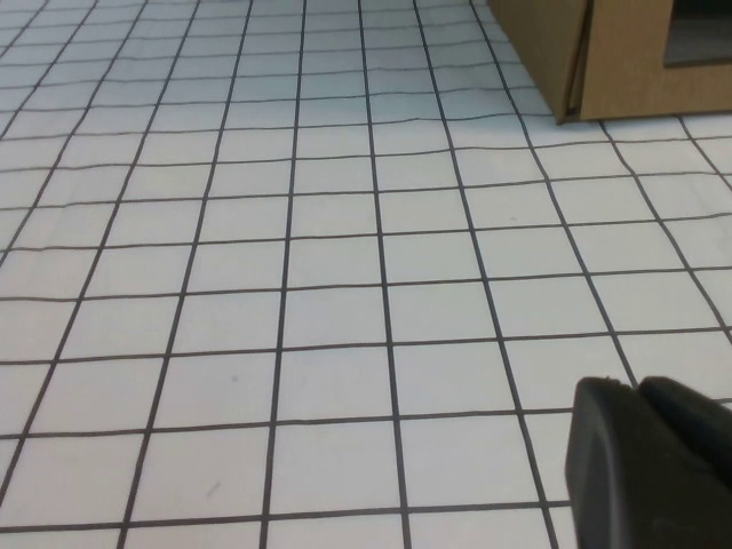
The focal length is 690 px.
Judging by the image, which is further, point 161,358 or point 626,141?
point 626,141

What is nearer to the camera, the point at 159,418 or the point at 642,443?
the point at 642,443

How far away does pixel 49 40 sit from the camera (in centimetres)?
57.5

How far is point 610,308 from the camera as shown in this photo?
1.015 feet

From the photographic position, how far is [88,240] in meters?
0.36

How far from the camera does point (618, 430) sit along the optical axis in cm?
9.6

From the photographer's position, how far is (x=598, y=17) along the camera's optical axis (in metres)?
0.39

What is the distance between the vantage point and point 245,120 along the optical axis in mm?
457

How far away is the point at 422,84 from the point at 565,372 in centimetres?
27.1

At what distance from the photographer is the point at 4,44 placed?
0.57 metres

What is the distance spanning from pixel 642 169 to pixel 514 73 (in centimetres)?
13.8

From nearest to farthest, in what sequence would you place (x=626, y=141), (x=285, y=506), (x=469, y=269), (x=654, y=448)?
1. (x=654, y=448)
2. (x=285, y=506)
3. (x=469, y=269)
4. (x=626, y=141)

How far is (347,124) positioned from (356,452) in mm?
251

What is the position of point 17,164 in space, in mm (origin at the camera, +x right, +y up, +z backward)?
(-213, 71, -427)

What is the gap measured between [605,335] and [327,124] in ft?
0.77

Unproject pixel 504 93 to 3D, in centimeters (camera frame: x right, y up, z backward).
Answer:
(9.2, 12.6, -46.8)

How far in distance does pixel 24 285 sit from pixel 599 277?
27.4 cm

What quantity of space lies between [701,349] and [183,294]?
0.23 meters

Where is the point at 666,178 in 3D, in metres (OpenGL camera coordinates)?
(0.163, 0.056, -0.384)

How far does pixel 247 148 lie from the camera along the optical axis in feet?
1.41

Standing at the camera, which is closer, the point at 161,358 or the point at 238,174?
the point at 161,358

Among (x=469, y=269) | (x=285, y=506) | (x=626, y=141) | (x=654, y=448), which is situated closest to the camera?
(x=654, y=448)

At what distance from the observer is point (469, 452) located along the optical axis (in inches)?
10.07
